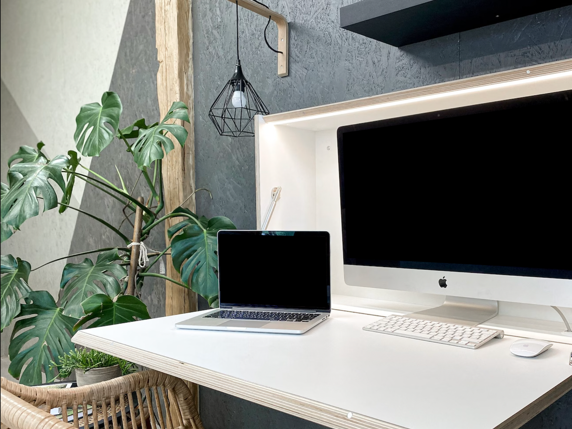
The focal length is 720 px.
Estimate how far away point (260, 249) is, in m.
1.820
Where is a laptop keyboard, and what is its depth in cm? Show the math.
Pixel: (262, 316)
Edge pixels: (207, 315), (316, 316)
Span in the image = sqrt((316 - 207)^2 + (316 - 315)^2) = 109 px
Actual span: about 26.2 cm
Depth = focal length * actual span / span in the image = 720 * 26.2 / 109 = 173.1 cm
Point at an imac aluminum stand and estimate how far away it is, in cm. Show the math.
Pixel: (460, 311)
Edge pixels: (405, 315), (497, 308)
Span in the image = sqrt((497 - 405)^2 + (315 - 308)^2) = 92 px
Actual span: about 21.9 cm
Depth = focal length * actual span / span in the image = 720 * 21.9 / 92 = 171.4 cm
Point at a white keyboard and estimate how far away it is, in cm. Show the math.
Pixel: (433, 332)
Edge pixels: (365, 326), (502, 337)
Span in the image = sqrt((502 - 365)^2 + (337 - 326)^2) = 137 px
Actual span: about 29.3 cm
Depth = focal length * actual span / span in the image = 720 * 29.3 / 137 = 154.0 cm
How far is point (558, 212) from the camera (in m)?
1.513
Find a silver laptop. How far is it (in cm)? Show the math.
Pixel: (270, 282)
Edge pixels: (176, 324), (328, 259)
Span in the image = sqrt((328 - 176)^2 + (324 - 259)^2) = 165 px
Actual span: about 41.2 cm
Depth = focal length * actual span / span in the image = 720 * 41.2 / 165 = 179.8 cm
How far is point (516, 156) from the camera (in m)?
1.560
